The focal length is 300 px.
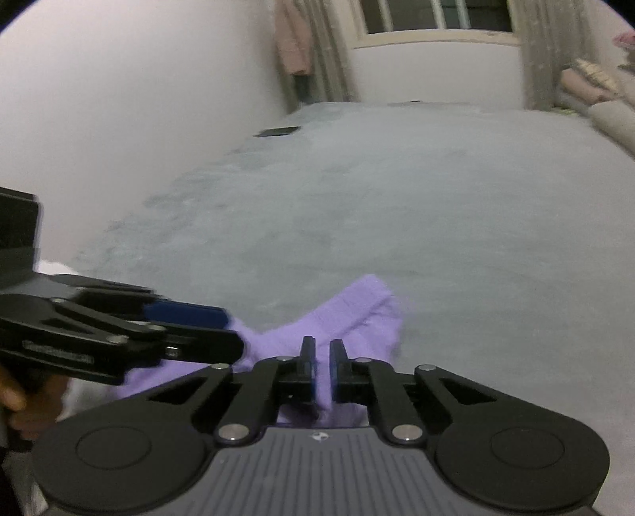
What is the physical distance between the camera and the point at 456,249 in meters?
0.285

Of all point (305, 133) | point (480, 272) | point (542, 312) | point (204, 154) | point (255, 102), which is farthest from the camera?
point (255, 102)

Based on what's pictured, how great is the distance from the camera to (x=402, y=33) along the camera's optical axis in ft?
5.734

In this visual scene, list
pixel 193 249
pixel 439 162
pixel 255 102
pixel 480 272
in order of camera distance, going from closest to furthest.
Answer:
pixel 480 272 → pixel 193 249 → pixel 439 162 → pixel 255 102

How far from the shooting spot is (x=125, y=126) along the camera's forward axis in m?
1.084

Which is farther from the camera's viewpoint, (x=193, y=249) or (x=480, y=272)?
(x=193, y=249)

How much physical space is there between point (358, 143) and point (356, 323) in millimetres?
612

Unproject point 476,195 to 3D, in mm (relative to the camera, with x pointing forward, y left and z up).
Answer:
(367, -226, 114)

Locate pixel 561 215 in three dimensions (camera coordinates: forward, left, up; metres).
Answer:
(0.290, -0.327, 0.080)

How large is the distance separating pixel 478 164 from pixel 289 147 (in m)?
0.529

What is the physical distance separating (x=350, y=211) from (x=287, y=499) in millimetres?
379

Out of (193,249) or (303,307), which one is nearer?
(303,307)

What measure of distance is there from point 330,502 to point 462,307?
0.219m

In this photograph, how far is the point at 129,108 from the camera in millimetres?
1076

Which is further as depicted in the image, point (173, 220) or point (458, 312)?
point (173, 220)

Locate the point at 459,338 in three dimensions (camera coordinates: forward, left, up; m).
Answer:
(0.202, -0.107, -0.048)

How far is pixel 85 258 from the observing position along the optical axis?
473 millimetres

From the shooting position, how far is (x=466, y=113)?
86.7 cm

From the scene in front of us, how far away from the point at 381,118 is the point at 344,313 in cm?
95.8

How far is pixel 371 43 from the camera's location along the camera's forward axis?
1.874m

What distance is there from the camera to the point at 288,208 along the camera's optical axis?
442mm

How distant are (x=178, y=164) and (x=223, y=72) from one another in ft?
2.632

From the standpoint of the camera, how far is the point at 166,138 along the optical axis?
1.338 m
